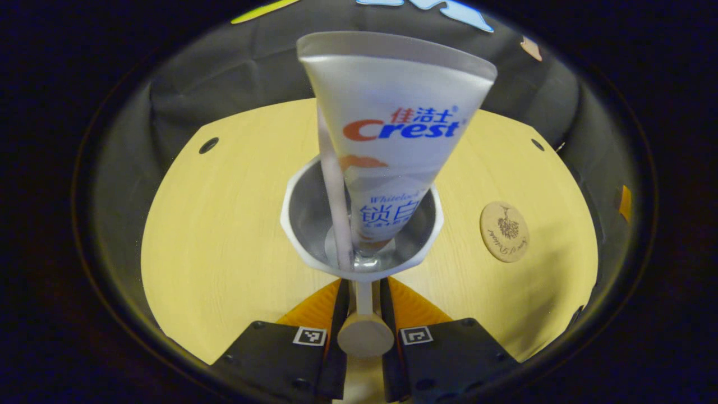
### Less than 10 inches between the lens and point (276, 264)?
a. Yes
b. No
a

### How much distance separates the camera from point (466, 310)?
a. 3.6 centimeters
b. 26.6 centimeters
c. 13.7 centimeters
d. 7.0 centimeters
c

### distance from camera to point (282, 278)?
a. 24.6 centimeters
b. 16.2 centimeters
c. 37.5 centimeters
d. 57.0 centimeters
b

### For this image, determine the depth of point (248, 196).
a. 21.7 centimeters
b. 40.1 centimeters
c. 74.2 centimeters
a

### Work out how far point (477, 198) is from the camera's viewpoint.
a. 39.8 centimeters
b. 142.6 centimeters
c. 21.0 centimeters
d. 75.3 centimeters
c

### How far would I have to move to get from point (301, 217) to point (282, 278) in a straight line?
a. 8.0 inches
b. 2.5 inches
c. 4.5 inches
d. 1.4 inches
c

